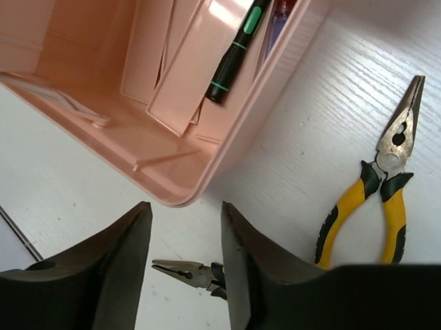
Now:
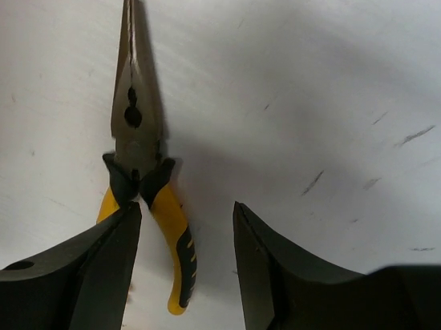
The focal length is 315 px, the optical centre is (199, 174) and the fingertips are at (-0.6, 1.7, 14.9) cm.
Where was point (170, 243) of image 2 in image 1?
[393, 229]
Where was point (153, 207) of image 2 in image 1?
[390, 200]
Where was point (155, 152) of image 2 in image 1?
[404, 164]
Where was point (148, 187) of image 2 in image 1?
[390, 187]
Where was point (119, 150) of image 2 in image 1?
[379, 158]
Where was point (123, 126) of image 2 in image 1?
[389, 143]
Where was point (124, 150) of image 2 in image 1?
[383, 159]
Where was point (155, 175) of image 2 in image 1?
[398, 180]
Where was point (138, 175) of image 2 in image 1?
[386, 176]
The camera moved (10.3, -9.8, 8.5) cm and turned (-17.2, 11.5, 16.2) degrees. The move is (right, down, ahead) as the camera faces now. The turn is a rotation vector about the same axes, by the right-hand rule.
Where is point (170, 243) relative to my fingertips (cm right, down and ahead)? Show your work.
In image 1: (393, 229)
Lens distortion: small
Without the rotation = (393, 229) rotated by (17.2, -11.5, -16.2) degrees = (311, 90)
Shift in y = 90 - 243 = -153 px
Pixels from centre = 90 - 174 = -84 px
Depth = (focal length * move down - pixels from centre * move ahead) / shift = (315 * (-9.8) - (-84) * 8.5) / (-153) = (-3087 - (-714)) / (-153) = -2373 / (-153) = 15.5 cm
Right of the camera = (x - centre x) * depth / focal length = (170 - 199) * 15.5 / 315 = -1.4 cm
Down from the camera = (y - centre y) * depth / focal length = (243 - 174) * 15.5 / 315 = 3.4 cm
From the fingertips = (right, down, depth) - fingertips = (-1.4, 3.4, 15.5) - (-0.6, 1.7, 14.9) = (-0.8, 1.7, 0.6) cm
Is that point where the fingertips would close? maybe
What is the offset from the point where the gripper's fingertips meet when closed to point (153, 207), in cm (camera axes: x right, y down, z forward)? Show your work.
In image 1: (390, 200)
Lens distortion: small
Without the rotation = (390, 200) rotated by (17.2, -11.5, -16.2) degrees = (305, 64)
Shift in x = 305 - 153 = 152 px
Pixels from centre = 305 - 199 = 106 px
Depth = (focal length * move right - pixels from centre * move ahead) / shift = (315 * 10.3 - 106 * 8.5) / 152 = (3244.5 - 901) / 152 = 2343.5 / 152 = 15.4 cm
Right of the camera = (x - centre x) * depth / focal length = (153 - 199) * 15.4 / 315 = -2.2 cm
Down from the camera = (y - centre y) * depth / focal length = (207 - 174) * 15.4 / 315 = 1.6 cm
From the fingertips = (right, down, depth) - fingertips = (-2.2, 1.6, 15.4) - (-0.6, 1.7, 14.9) = (-1.6, -0.1, 0.5) cm
Is that point where the fingertips would close? yes
